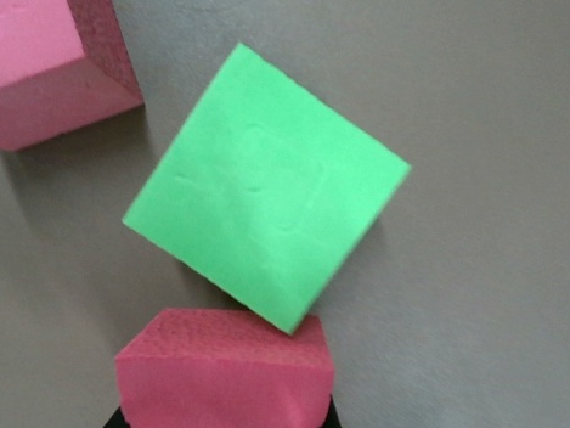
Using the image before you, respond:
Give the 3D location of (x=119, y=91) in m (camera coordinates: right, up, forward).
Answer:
(-0.059, 0.044, 0.168)

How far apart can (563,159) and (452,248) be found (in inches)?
2.24

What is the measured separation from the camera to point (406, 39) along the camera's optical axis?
0.196 m

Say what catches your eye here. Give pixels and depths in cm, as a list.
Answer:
- green cube (265, 200): 13.5 cm
- red block (223, 421): 12.1 cm

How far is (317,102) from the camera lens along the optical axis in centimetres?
13.4

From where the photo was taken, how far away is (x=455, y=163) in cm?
19.8

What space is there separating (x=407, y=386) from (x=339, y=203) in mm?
107

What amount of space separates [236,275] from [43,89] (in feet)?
0.273

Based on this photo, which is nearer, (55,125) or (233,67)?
(233,67)

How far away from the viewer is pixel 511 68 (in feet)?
0.648

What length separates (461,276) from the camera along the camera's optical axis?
0.200 metres

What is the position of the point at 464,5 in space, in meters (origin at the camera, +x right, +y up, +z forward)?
(0.071, 0.082, 0.196)

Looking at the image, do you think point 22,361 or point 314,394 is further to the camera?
point 22,361

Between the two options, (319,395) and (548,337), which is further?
(548,337)

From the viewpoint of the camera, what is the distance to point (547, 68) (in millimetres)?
198

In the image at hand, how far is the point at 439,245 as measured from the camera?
19.9cm

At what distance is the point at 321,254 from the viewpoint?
0.136 metres

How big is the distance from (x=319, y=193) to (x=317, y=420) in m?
0.062
